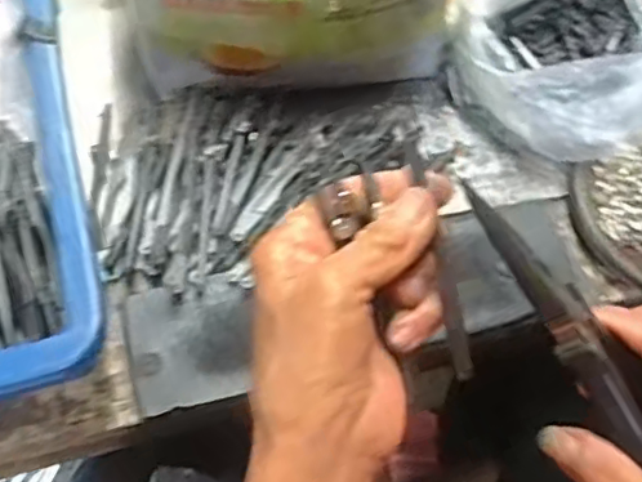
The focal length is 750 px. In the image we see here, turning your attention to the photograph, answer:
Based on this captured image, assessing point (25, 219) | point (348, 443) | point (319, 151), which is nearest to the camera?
point (348, 443)

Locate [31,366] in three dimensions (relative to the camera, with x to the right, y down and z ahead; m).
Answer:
(-0.110, 0.048, 0.284)

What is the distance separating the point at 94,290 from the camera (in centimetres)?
29.9

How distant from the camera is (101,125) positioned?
0.407 m

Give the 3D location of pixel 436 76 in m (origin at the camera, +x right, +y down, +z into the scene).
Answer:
(0.066, -0.095, 0.425)

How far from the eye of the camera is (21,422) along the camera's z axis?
1.138 ft

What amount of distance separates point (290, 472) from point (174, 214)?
0.549ft

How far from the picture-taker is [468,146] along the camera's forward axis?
1.345ft

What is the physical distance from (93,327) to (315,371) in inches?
3.98

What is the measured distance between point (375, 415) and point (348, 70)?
8.19 inches

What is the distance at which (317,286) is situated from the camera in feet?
0.808

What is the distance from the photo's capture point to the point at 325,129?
406 millimetres

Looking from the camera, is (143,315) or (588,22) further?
(588,22)

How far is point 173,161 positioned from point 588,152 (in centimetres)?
21.4

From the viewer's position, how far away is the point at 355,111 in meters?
0.419

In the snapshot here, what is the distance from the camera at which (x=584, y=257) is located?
389mm

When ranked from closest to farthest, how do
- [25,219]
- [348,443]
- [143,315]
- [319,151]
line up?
[348,443], [25,219], [143,315], [319,151]

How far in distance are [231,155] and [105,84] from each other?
9.6 cm

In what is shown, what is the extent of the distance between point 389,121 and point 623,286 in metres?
0.146

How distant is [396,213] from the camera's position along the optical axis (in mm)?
275

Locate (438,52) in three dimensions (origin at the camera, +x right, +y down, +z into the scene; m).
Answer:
(0.067, -0.107, 0.419)

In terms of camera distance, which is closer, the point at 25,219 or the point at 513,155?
the point at 25,219

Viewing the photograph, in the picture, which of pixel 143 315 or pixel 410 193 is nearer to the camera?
pixel 410 193
